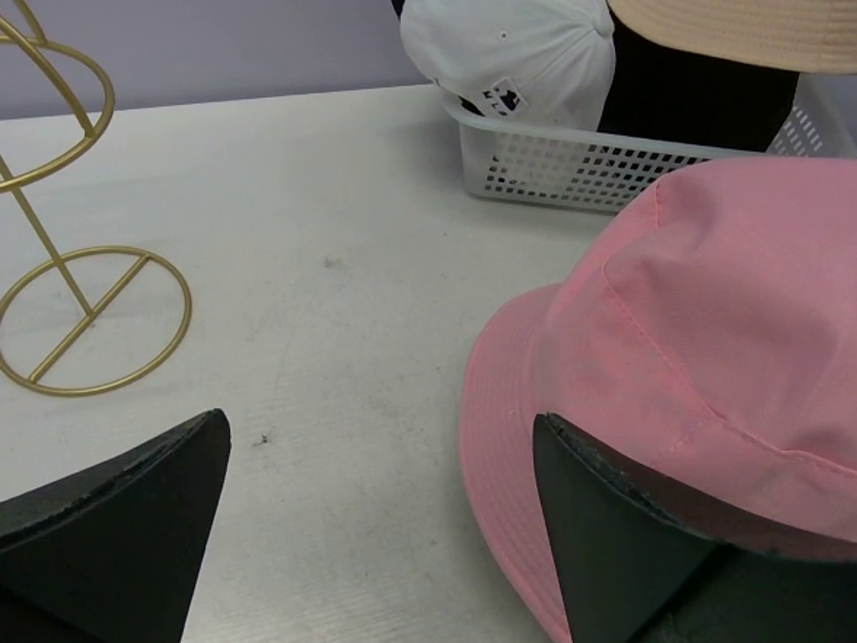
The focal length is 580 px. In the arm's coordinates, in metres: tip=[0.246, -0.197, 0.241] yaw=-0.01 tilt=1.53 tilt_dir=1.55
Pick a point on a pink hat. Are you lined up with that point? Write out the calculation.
Pink hat: pixel (704, 341)
Where the gripper would land if lowered straight down: (357, 621)
Gap right in the image: about 0.108 m
Gap up in the image: about 0.043 m
Image right, in the arm's axes = (cos(yaw), sin(yaw)) = (cos(-0.01), sin(-0.01)) = (1.000, -0.010)
Image up, in the arm's axes = (-sin(yaw), cos(yaw)) = (0.010, 1.000)
Move = gap right * image right + gap up * image up = 0.108 * (1.000, -0.010) + 0.043 * (0.010, 1.000) = (0.108, 0.042) m
Target = tip + move = (0.246, -0.197) + (0.108, 0.042) = (0.354, -0.155) m
Length of the move = sqrt(0.108^2 + 0.042^2) = 0.116 m
Lined up (within 0.02 m)? 0.116 >= 0.02, so no
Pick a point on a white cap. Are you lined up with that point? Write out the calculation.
White cap: pixel (532, 61)
Where the gripper would land if lowered straight down: (357, 621)
Gap right in the image: about 0.102 m
Gap up in the image: about 0.341 m
Image right, in the arm's axes = (cos(yaw), sin(yaw)) = (cos(-0.01), sin(-0.01)) = (1.000, -0.010)
Image up, in the arm's axes = (-sin(yaw), cos(yaw)) = (0.010, 1.000)
Move = gap right * image right + gap up * image up = 0.102 * (1.000, -0.010) + 0.341 * (0.010, 1.000) = (0.105, 0.340) m
Target = tip + move = (0.246, -0.197) + (0.105, 0.340) = (0.351, 0.143) m
Length of the move = sqrt(0.105^2 + 0.340^2) = 0.356 m
Lined up (within 0.02 m)? 0.356 >= 0.02, so no
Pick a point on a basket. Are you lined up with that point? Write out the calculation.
Basket: pixel (548, 166)
Where the gripper would land if lowered straight down: (357, 621)
Gap right in the image: about 0.142 m
Gap up in the image: about 0.353 m
Image right, in the arm's axes = (cos(yaw), sin(yaw)) = (cos(-0.01), sin(-0.01)) = (1.000, -0.010)
Image up, in the arm's axes = (-sin(yaw), cos(yaw)) = (0.010, 1.000)
Move = gap right * image right + gap up * image up = 0.142 * (1.000, -0.010) + 0.353 * (0.010, 1.000) = (0.146, 0.352) m
Target = tip + move = (0.246, -0.197) + (0.146, 0.352) = (0.392, 0.155) m
Length of the move = sqrt(0.146^2 + 0.352^2) = 0.381 m
Lined up (within 0.02 m)? 0.381 >= 0.02, so no
